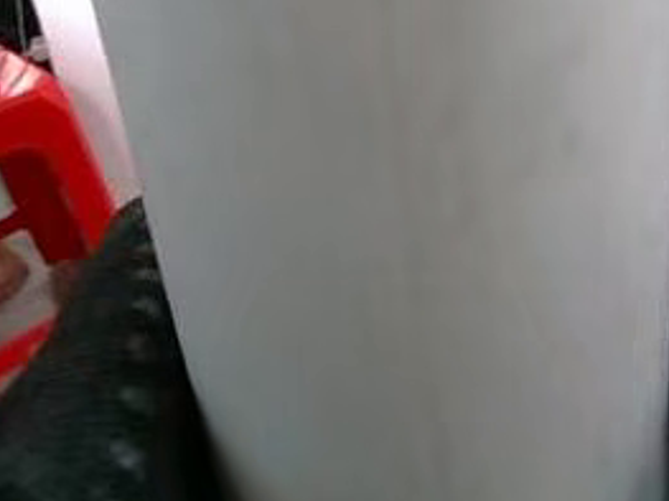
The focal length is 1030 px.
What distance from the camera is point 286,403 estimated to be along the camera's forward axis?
63mm

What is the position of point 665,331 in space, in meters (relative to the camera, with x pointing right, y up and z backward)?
(0.021, -0.005, -0.066)

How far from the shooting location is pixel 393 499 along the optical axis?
65mm

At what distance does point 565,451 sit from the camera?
6.4 cm

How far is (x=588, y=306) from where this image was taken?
6.0 cm

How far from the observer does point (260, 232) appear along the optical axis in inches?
2.29

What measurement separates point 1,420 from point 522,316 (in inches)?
1.34

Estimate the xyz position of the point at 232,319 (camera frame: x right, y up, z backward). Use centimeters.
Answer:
(-0.6, -0.4, -6.2)

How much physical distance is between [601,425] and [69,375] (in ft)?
0.112

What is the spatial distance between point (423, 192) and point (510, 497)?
22 millimetres

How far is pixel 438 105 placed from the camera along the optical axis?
5.4 cm

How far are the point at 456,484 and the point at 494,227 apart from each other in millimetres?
18

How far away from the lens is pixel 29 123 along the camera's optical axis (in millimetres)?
1155

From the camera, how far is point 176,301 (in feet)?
0.216

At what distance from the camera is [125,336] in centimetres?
7.0

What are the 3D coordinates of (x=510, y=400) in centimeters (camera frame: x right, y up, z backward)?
(1.1, -0.9, -6.1)
